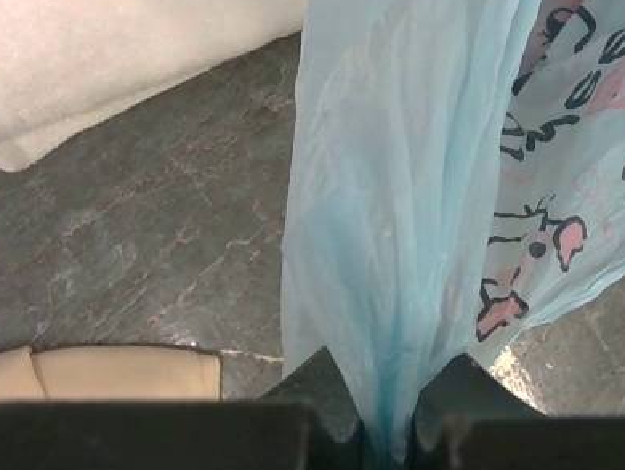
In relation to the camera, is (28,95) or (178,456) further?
(28,95)

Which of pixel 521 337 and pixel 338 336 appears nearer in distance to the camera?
pixel 338 336

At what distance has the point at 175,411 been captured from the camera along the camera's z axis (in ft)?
0.120

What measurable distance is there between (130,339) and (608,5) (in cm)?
28.7

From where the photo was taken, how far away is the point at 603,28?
27.4 centimetres

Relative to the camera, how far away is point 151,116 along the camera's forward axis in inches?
13.35

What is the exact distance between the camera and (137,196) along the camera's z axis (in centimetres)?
33.8

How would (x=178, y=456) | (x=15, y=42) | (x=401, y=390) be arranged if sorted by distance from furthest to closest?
(x=15, y=42) > (x=401, y=390) > (x=178, y=456)

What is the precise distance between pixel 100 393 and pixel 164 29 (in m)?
0.176

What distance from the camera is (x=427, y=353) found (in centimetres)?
9.9

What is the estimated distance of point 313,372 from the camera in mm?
94

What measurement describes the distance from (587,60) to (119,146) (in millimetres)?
235

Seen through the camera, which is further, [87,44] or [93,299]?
[93,299]

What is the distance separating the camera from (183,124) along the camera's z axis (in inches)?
13.38

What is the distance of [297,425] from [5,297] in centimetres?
33.0

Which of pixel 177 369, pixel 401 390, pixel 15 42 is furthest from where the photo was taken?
pixel 177 369

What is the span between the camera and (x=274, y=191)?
0.342 m

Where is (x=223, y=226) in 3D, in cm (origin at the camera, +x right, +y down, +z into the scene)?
(-4.6, -0.4, 34.0)

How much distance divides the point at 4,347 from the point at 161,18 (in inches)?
7.01

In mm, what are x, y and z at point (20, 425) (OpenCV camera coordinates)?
(-16, 10, 37)

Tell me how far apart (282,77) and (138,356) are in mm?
162

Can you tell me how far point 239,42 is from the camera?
1.026 ft

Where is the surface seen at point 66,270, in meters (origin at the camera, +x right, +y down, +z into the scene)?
(-0.122, 0.017, 0.335)
